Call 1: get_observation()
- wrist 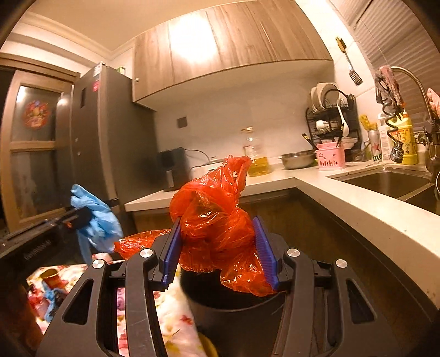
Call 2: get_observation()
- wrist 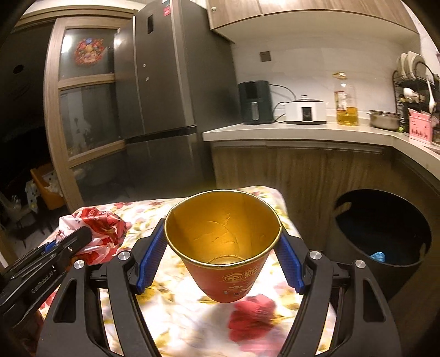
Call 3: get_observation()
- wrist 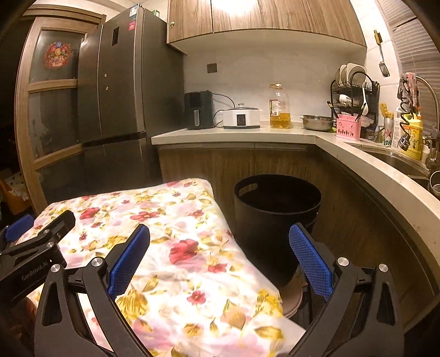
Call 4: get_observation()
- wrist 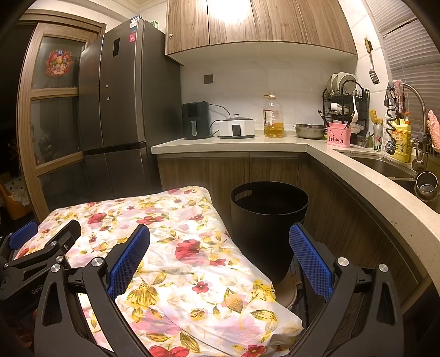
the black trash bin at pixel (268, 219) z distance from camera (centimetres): 35.8
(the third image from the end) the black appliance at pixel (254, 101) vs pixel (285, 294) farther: black appliance at pixel (254, 101)
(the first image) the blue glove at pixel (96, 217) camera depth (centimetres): 13.3
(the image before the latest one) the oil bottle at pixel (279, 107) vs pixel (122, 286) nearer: pixel (122, 286)
